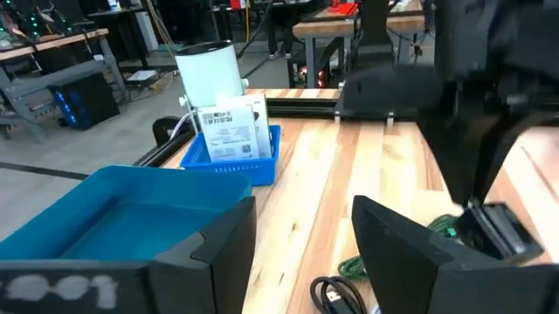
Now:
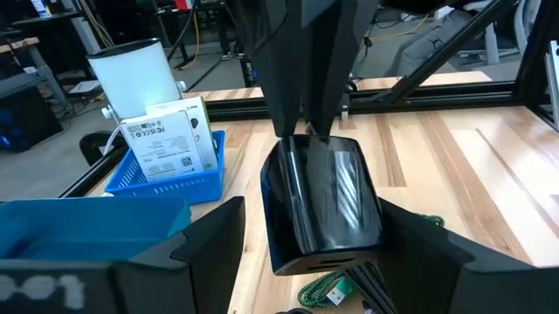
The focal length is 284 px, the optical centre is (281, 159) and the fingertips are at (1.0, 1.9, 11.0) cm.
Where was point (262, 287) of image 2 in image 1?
[307, 257]
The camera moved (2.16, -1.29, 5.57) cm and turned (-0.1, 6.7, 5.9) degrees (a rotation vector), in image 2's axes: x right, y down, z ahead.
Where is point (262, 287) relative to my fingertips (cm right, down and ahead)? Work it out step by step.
In image 1: (307, 257)
Lens distortion: small
With the camera's turn undone = (307, 257) rotated by (0.1, -6.7, -5.9) degrees = (284, 254)
Parallax in y = 254 - 287 = -33 px
Pixels from centre = 254 - 159 = 95 px
Depth = (focal length · move down - pixels from centre · move ahead) / parallax = (284 · (-1.29) - 95 · 5.57) / (-33) = (-366.36 - 529.15) / (-33) = -895.51 / (-33) = 27.1 cm
Right of the camera = (x - centre x) · depth / focal length = (262 - 281) · 27.1 / 284 = -1.8 cm
Down from the camera = (y - centre y) · depth / focal length = (287 - 159) · 27.1 / 284 = 12.2 cm
From the fingertips = (right, down, depth) - fingertips = (-1.8, 12.2, 27.1) - (1.0, 1.9, 11.0) = (-2.8, 10.3, 16.1) cm
Between the fingers? no
